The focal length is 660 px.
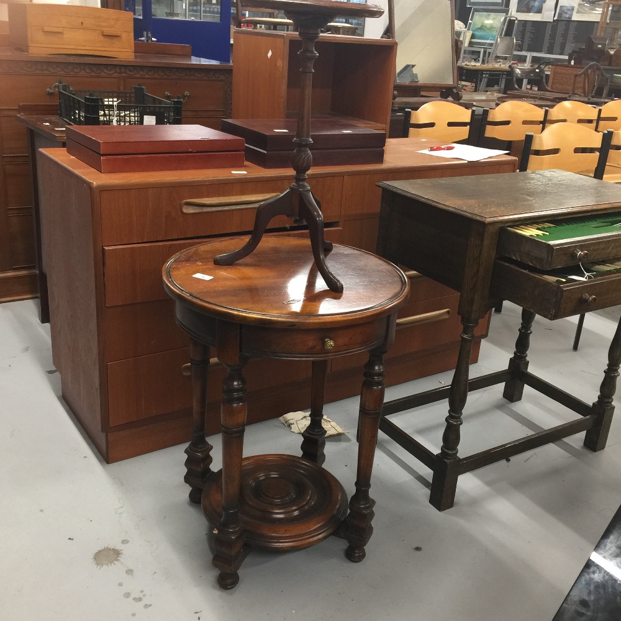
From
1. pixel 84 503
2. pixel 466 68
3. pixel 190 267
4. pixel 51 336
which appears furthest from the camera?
pixel 466 68

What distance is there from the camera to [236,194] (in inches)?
75.4

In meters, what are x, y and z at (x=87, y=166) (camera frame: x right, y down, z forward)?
(-0.62, -0.40, 1.84)

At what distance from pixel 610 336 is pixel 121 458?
2.41 meters

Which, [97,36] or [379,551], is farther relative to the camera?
[97,36]

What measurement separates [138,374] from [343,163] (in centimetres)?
93

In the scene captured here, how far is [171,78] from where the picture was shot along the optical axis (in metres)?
3.33

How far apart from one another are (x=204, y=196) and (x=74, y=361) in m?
0.71

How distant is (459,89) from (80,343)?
4127 millimetres

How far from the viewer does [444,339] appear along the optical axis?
2670mm

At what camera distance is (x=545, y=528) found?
6.22 feet

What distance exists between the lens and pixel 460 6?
8828mm

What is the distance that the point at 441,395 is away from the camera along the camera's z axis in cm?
233

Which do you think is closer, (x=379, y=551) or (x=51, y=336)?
(x=379, y=551)

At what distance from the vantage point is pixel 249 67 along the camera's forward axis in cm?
269

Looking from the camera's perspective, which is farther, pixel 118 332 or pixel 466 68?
pixel 466 68

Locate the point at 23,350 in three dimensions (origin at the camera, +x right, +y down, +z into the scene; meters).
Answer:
(-1.17, 0.16, 2.69)

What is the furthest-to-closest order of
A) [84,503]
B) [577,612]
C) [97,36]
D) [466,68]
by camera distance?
[466,68], [97,36], [84,503], [577,612]

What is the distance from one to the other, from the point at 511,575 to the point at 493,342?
1507mm

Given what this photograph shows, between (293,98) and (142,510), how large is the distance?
1.90 meters

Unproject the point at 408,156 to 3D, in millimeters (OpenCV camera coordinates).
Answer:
(363, -569, 2432)

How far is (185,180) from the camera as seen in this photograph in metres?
1.81

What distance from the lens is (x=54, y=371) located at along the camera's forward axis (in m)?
2.55
